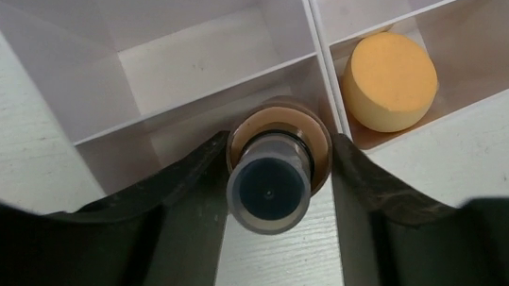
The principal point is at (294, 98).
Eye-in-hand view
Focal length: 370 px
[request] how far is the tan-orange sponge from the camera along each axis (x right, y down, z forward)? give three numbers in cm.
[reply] (3.9, -0.7, 15.3)
